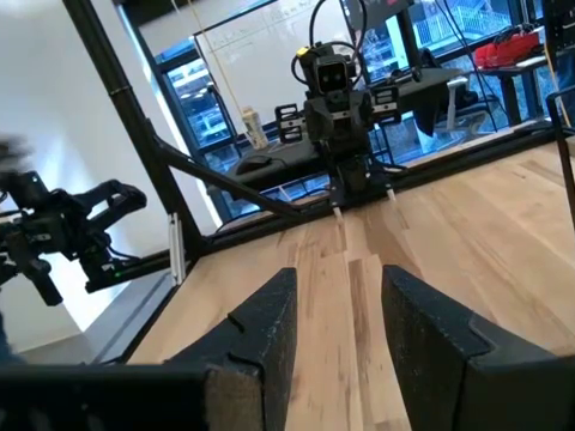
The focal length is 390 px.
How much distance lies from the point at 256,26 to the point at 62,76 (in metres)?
1.521

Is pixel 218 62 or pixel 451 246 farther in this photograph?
pixel 218 62

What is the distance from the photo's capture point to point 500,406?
51 mm

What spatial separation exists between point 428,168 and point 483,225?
27.8 centimetres

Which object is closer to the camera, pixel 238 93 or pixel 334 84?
pixel 334 84

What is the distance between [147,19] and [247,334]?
3889 mm

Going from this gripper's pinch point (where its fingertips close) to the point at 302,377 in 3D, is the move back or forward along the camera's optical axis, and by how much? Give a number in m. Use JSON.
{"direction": "forward", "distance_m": 0.264}

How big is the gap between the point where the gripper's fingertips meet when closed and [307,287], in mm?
434

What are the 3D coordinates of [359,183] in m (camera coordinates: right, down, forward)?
(0.141, -0.061, 0.745)

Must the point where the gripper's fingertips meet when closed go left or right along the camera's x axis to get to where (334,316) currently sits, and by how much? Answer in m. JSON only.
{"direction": "right", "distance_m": 0.040}

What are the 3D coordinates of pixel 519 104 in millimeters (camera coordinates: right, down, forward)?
(1461, -697, 2369)

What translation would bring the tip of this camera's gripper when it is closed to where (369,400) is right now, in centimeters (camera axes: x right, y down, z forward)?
(5.3, 13.4, 20.7)

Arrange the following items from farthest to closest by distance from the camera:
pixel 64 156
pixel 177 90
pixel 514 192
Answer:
1. pixel 177 90
2. pixel 64 156
3. pixel 514 192

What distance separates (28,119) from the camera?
2.847 m

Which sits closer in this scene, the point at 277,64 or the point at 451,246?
the point at 451,246

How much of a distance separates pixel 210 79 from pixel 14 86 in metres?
1.432

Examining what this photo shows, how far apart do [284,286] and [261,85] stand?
10.826ft

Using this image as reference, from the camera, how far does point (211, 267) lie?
748 millimetres

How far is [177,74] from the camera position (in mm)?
3484

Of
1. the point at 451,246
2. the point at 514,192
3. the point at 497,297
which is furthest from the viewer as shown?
the point at 514,192

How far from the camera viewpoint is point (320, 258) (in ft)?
1.985

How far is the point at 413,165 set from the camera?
78.8 centimetres

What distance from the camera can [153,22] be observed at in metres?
3.351

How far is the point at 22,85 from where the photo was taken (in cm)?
282.6

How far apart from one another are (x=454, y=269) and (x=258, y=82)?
3.021 m

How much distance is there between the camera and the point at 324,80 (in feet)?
1.933

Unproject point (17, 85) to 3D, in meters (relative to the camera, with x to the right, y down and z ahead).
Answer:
(-1.914, -0.922, 2.804)
